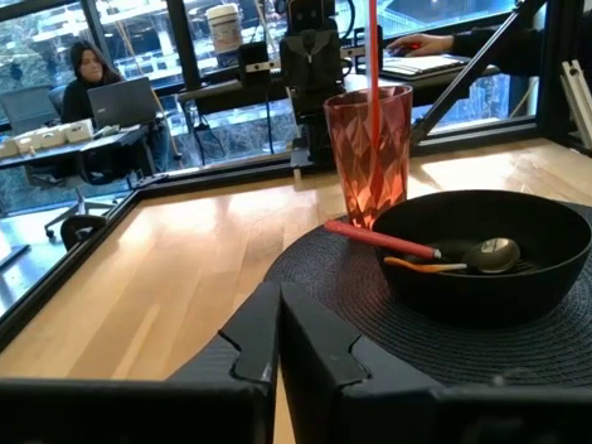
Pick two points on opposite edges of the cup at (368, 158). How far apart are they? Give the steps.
Actual span ≈ 7.6 cm
Edge pixels: (337, 165), (408, 150)
Span in pixels = √((408 − 337)² + (165 − 150)²) = 73 px
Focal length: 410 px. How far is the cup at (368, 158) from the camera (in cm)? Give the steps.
Depth = focal length × actual span / span in pixels = 410 × 7.6 / 73 = 42.7 cm
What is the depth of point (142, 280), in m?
0.506
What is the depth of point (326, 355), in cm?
6.7
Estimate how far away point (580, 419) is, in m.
0.035
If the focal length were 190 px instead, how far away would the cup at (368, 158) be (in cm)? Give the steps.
Depth = focal length × actual span / span in pixels = 190 × 7.6 / 73 = 19.8 cm
